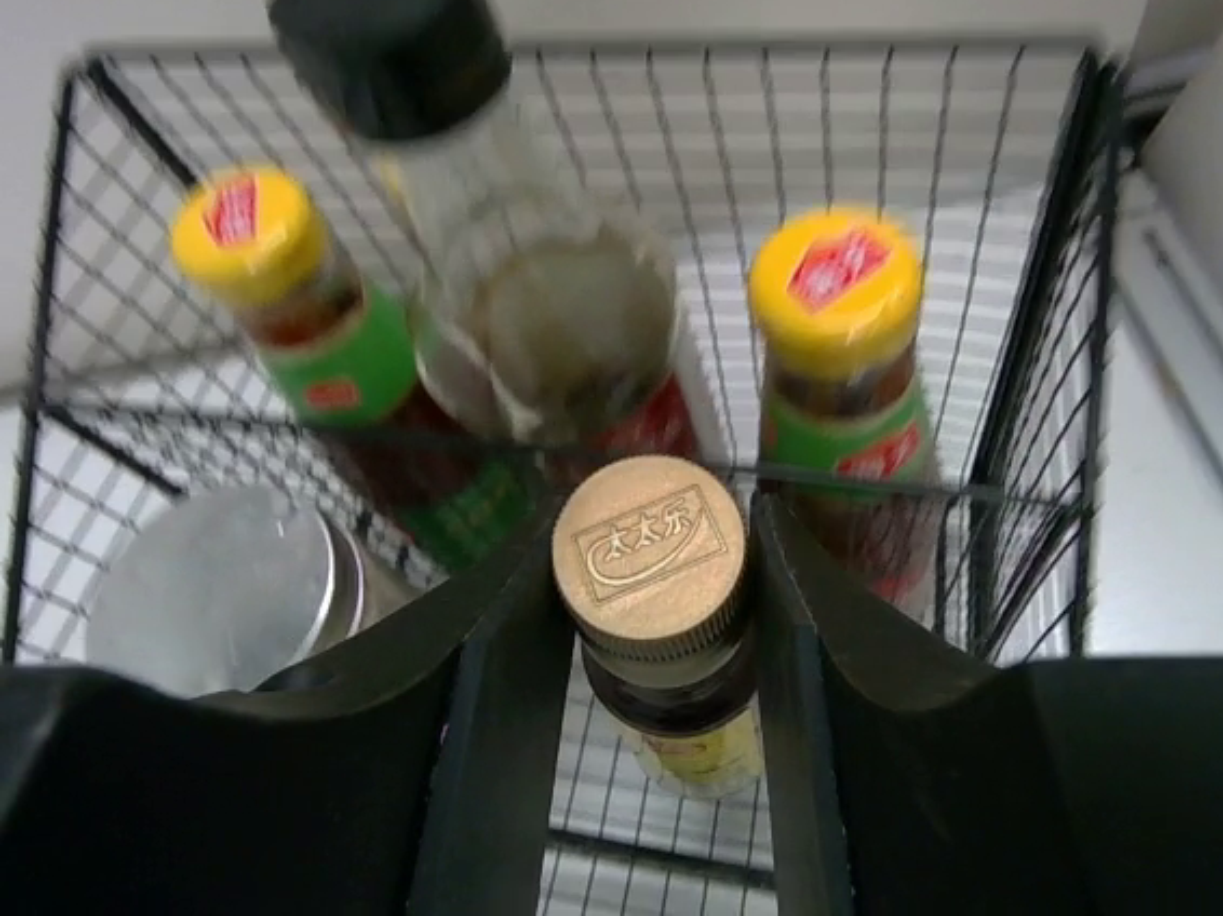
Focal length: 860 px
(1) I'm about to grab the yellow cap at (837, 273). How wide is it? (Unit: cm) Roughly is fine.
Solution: 3 cm.
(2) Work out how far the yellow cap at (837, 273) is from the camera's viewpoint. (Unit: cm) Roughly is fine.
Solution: 16 cm.
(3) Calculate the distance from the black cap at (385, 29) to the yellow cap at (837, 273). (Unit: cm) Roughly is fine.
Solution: 9 cm.
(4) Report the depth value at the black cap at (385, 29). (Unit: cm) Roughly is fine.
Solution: 12 cm.
